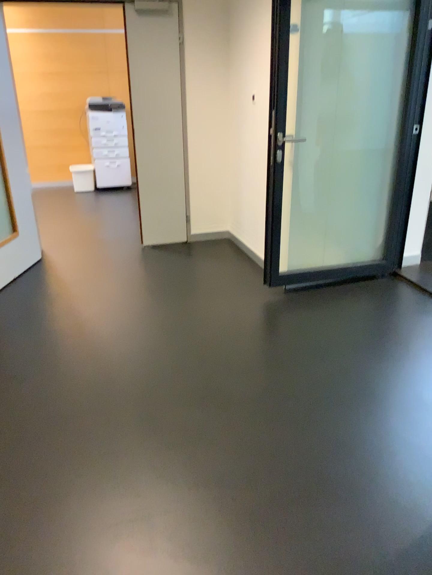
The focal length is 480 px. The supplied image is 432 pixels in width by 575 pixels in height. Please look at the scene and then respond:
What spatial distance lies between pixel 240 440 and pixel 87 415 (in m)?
0.72

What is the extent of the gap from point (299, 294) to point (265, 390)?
1201mm

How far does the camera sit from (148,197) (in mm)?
4359

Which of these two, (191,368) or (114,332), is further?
(114,332)

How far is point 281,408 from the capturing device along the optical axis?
2.21m

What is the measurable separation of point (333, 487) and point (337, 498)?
5cm

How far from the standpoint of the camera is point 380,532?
1.59 metres

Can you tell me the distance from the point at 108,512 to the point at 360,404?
1.20m

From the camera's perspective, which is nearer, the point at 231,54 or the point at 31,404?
the point at 31,404

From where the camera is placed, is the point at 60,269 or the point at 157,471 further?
the point at 60,269

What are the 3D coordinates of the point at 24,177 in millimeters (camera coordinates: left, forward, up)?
(1521, 3818, 831)

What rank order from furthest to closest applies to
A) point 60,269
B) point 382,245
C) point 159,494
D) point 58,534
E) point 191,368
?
point 60,269 > point 382,245 > point 191,368 > point 159,494 > point 58,534

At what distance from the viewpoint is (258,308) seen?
3.23m

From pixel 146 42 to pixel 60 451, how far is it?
3263 millimetres

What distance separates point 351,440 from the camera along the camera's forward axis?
6.57ft

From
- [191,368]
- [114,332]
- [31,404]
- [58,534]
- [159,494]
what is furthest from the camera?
[114,332]

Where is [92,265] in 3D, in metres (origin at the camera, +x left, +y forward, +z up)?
(1.06, 4.12, 0.14)

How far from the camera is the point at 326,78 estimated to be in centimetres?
298

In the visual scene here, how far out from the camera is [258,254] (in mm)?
4004

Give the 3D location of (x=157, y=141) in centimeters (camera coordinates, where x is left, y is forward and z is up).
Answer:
(51, 420, 123)

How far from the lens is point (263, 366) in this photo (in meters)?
2.56

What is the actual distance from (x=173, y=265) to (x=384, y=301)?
175cm

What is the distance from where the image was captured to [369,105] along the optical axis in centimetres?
311
